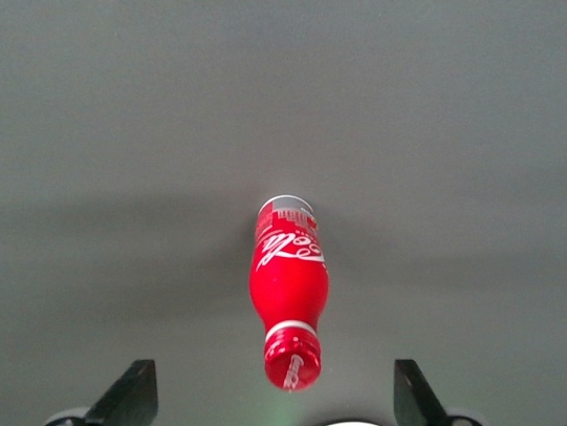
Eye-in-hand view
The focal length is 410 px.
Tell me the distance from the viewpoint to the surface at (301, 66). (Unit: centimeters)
32.1 cm
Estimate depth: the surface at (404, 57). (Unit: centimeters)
32.0 cm
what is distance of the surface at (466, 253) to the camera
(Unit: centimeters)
38.3 cm
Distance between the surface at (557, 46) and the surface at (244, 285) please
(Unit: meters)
0.335 m
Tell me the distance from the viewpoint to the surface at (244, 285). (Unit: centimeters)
39.2 cm
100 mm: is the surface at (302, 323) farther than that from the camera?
yep
